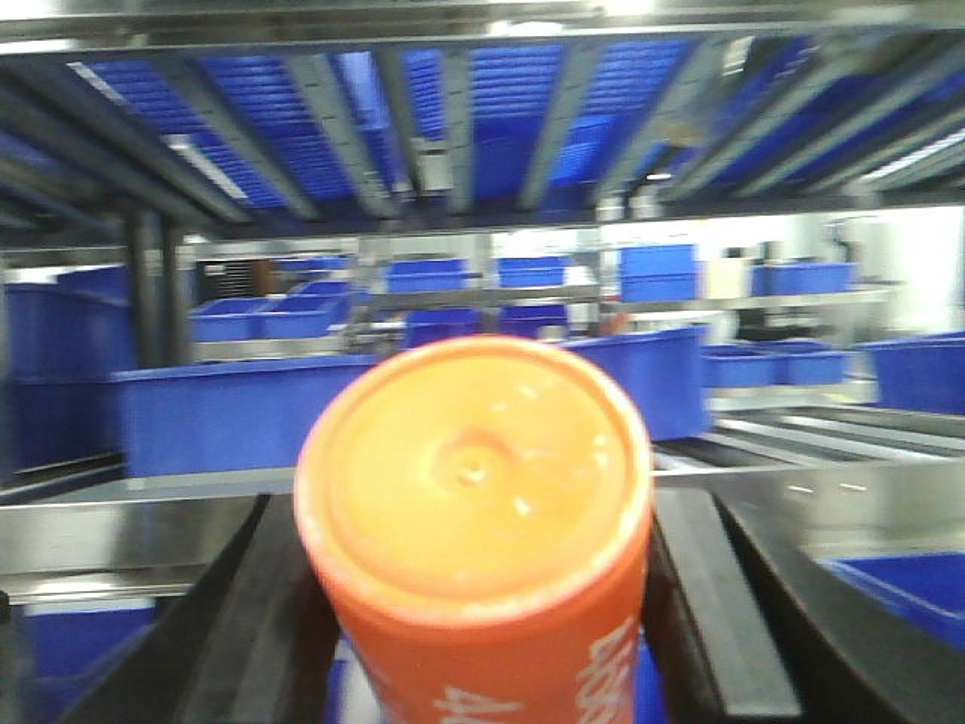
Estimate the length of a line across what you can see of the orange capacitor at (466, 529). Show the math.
True size ≈ 4.3 cm
Edge pixels: (297, 529), (650, 529)
Size in the image = 650 - 297 = 353 px
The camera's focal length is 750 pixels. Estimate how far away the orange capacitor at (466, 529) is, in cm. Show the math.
Depth = focal length × true size / size in the image = 750 × 4.3 / 353 = 9.1 cm
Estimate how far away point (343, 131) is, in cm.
126.0
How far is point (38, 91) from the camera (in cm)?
102.4
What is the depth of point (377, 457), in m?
0.097
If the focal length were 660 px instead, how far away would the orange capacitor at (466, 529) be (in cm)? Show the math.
Depth = focal length × true size / size in the image = 660 × 4.3 / 353 = 8.0 cm
